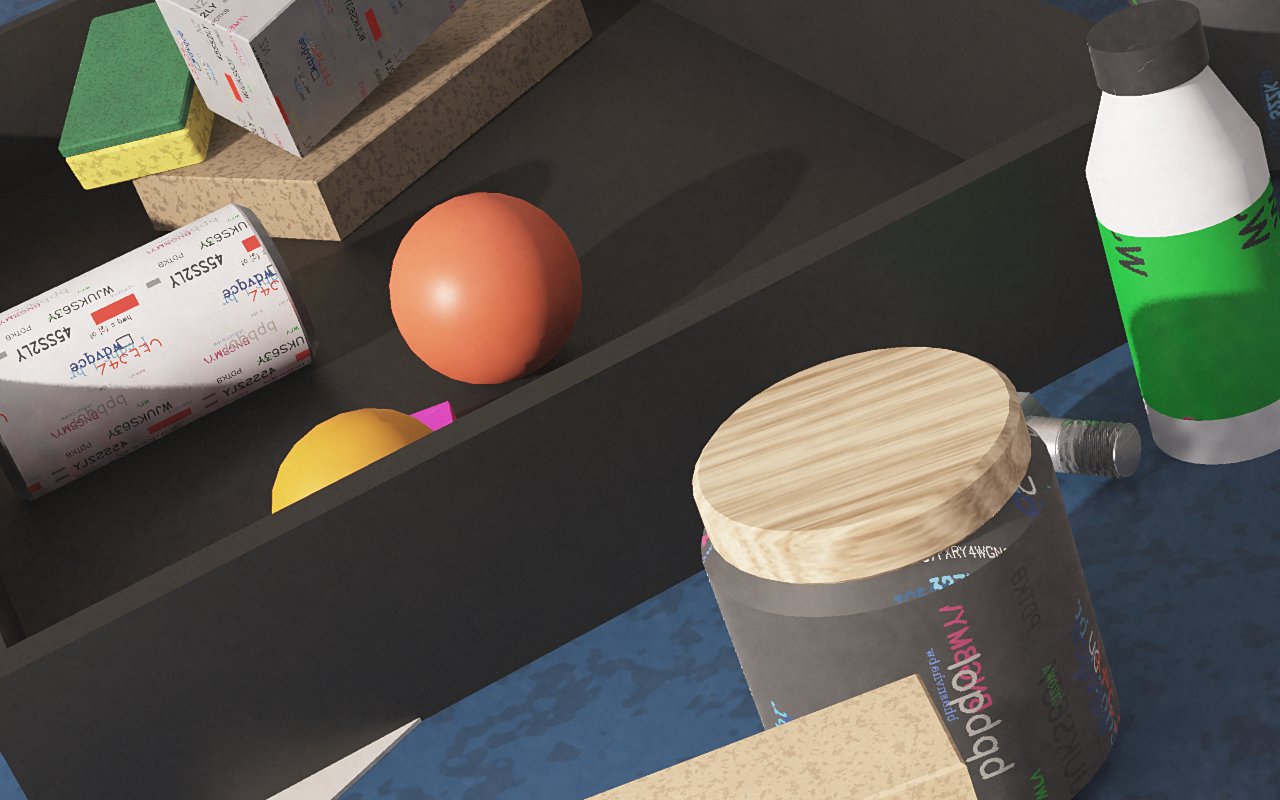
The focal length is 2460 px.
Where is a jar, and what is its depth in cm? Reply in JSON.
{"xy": [910, 562], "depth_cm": 54.6}
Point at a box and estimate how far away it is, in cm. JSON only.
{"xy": [378, 128], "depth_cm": 103.4}
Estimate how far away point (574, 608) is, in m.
0.72
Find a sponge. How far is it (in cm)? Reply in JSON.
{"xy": [133, 103], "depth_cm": 106.5}
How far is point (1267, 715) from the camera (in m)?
0.60
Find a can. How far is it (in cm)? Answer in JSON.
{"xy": [145, 348], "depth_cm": 87.6}
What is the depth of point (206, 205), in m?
1.06
